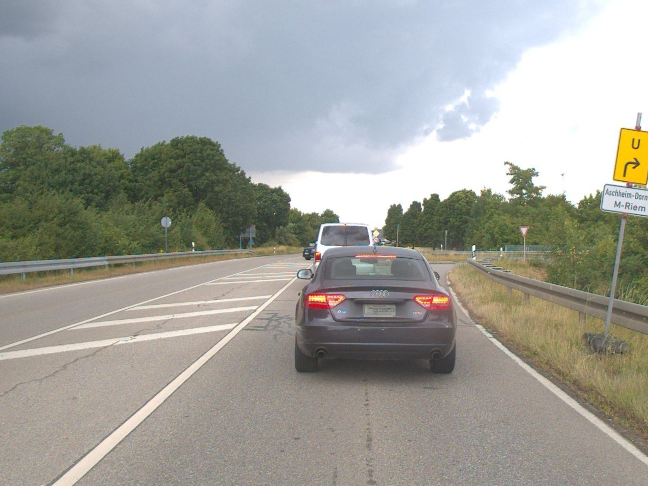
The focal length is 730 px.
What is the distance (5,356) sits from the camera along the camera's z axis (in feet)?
30.7

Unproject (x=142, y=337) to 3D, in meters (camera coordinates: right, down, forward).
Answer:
(-2.75, 1.36, 11.23)

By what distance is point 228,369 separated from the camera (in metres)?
8.54

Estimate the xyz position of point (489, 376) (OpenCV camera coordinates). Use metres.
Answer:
(1.86, 1.43, 8.12)

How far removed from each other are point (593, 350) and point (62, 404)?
576cm

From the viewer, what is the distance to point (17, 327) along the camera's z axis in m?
12.4

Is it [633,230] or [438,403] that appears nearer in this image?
[438,403]

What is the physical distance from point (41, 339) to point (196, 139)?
70.6m

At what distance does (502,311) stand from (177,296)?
885 centimetres

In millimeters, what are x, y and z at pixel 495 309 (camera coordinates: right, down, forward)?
(3396, 1250, 14305)

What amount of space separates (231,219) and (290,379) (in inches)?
2692

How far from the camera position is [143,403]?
678 centimetres

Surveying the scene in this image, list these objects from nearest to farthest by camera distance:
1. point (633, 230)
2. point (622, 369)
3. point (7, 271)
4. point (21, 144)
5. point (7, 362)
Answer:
point (622, 369)
point (7, 362)
point (7, 271)
point (633, 230)
point (21, 144)

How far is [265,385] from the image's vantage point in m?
7.61

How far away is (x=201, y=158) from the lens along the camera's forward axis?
77.5 meters

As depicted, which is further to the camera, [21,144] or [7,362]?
[21,144]

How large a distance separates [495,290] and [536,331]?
756 centimetres

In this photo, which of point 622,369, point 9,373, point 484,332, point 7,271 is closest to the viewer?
point 622,369

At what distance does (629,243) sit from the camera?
109 feet

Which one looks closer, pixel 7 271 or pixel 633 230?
pixel 7 271

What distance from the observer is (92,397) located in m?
6.99

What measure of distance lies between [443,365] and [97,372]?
386 centimetres

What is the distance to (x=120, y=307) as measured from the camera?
52.1 feet
